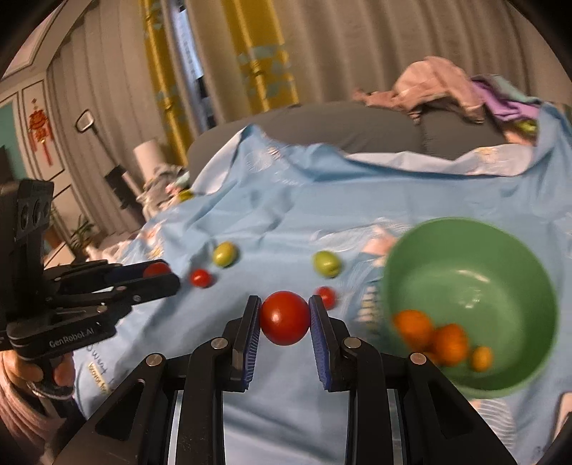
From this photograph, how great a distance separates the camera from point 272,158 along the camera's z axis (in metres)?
0.59

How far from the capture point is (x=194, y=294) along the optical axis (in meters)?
0.33

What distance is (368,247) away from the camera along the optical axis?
0.28 m

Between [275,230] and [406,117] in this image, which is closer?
[275,230]

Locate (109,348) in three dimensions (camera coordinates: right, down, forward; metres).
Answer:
(-0.291, 0.170, 0.248)

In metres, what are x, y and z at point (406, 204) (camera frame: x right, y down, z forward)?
(0.235, -0.078, 0.376)

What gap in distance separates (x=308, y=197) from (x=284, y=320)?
417 millimetres

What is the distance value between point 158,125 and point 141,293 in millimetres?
1387

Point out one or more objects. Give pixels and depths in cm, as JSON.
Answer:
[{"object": "green bowl", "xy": [465, 247], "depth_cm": 20.7}]

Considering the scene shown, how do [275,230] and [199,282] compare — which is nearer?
[199,282]

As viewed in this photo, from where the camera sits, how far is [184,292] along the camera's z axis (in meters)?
0.32

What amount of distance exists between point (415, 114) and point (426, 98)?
61 millimetres

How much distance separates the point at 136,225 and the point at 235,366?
6.655ft

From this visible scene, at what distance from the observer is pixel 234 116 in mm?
945

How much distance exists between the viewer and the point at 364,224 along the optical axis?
14.36 inches

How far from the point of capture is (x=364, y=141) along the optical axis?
0.49 metres

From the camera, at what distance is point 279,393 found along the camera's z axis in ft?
0.59

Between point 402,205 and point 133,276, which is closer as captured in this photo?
point 133,276
